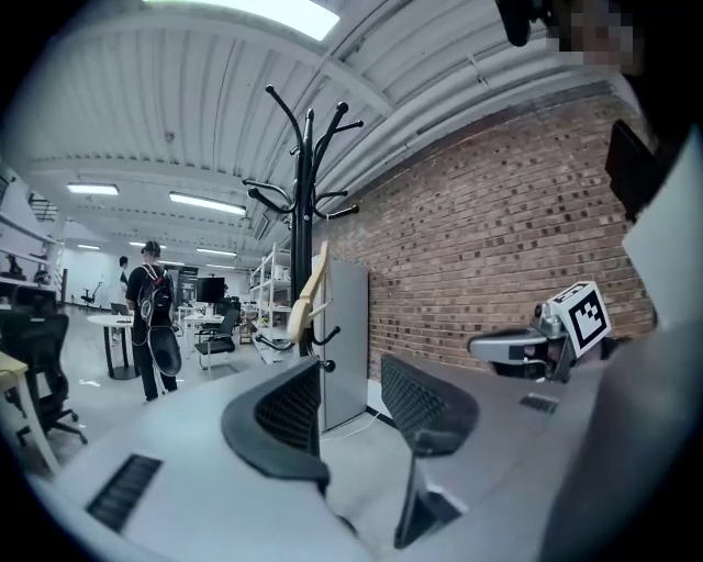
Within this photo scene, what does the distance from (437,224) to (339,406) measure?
1.747 meters

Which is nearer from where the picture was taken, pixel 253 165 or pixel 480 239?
pixel 480 239

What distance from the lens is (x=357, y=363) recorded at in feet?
4.741

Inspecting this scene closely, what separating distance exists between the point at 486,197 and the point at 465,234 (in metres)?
0.313

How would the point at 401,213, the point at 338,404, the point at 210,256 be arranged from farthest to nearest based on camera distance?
1. the point at 210,256
2. the point at 401,213
3. the point at 338,404

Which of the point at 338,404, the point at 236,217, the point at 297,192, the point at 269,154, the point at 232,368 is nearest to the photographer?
the point at 297,192

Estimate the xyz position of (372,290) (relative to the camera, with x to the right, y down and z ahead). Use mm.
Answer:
(218, 109, 1649)

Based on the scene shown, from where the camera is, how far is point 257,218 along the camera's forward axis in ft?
10.319

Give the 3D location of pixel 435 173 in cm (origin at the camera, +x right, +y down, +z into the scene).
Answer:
(73.1, -92.0, 120.5)

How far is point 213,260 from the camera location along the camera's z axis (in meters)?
4.153

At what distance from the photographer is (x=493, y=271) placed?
0.863m

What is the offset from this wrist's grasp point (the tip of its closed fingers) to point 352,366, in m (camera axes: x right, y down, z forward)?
(-0.001, 0.731, 1.287)

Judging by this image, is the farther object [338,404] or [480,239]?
[338,404]

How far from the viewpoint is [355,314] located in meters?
1.484

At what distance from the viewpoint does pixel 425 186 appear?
4.202 ft

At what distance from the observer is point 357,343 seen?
4.832 ft

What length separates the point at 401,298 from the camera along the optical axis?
1.388 m

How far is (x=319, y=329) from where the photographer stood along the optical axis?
120.6 cm

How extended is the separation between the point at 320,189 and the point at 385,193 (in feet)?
2.663

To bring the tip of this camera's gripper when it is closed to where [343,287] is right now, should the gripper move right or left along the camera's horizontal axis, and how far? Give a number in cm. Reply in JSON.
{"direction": "left", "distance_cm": 7.7}

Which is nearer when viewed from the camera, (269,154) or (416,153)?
(416,153)

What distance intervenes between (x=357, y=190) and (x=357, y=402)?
2.464m

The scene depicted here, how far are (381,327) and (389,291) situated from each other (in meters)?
0.353

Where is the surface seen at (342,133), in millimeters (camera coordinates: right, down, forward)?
(-100, -1616, 1474)

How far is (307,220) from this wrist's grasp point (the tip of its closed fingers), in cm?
34.4

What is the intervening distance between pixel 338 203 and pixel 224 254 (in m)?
3.885

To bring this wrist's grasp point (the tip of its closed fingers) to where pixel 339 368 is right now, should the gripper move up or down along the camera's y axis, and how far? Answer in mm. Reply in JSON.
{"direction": "down", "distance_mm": 697}
